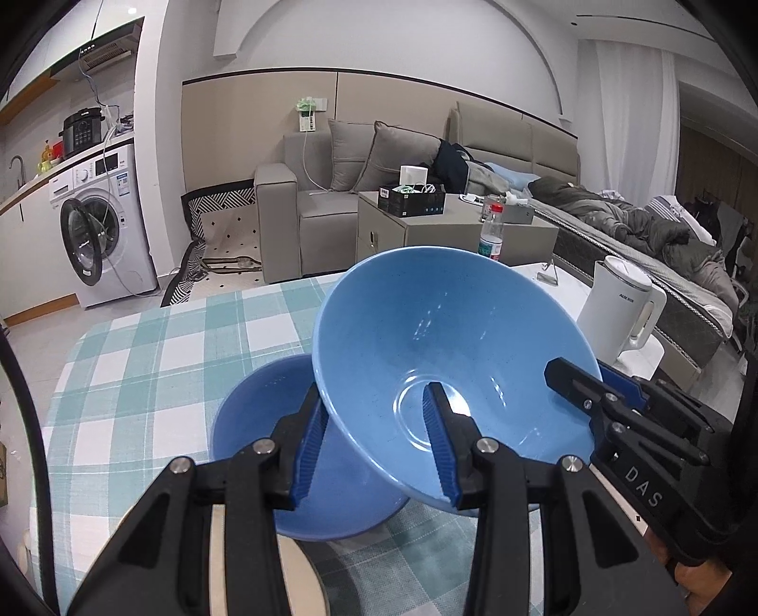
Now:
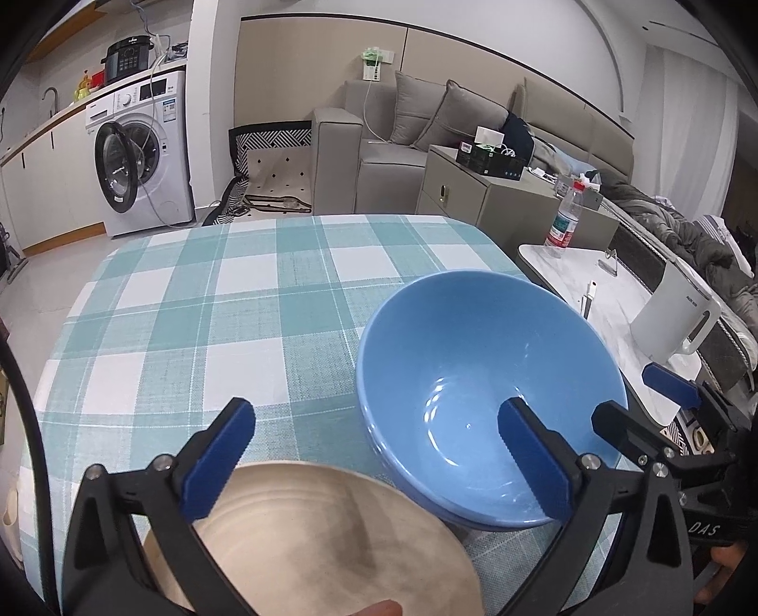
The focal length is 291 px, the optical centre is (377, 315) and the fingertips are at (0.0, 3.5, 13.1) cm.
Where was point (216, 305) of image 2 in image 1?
[161, 379]
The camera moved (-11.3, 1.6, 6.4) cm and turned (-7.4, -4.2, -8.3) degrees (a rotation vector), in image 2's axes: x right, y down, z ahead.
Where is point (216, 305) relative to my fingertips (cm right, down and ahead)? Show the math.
In image 1: (161, 379)
Lens distortion: too large to triangulate
Depth by eye ≈ 28.7 cm
Right of the camera ≈ -17.8 cm
Down from the camera ≈ -1.1 cm
From the fingertips = (right, down, depth) − fingertips = (-17.8, -1.1, 28.7) − (0.0, 3.5, 13.1) = (-17.8, -4.6, 15.6) cm
Between the fingers? no
